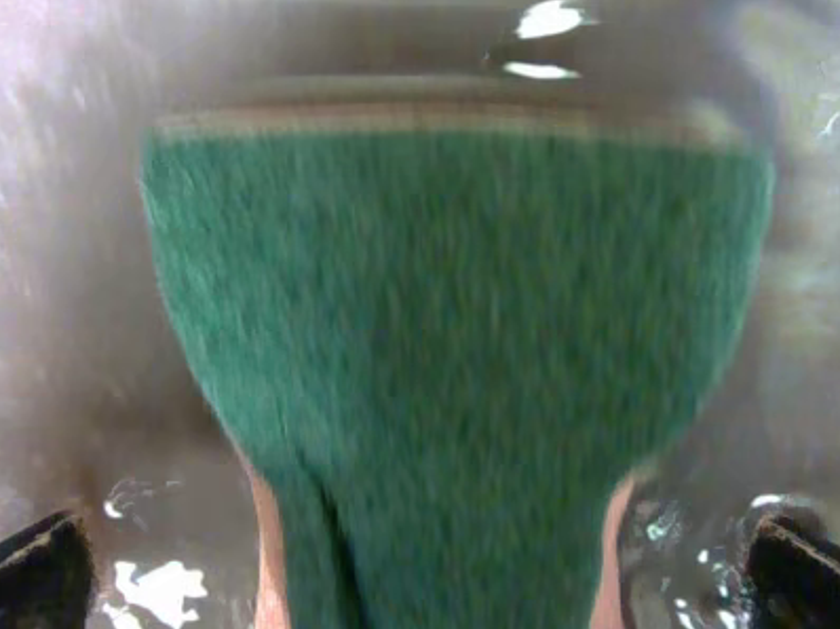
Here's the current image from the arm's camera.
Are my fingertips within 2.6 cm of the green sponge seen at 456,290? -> Nope
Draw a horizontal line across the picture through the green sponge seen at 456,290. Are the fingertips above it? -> Nope
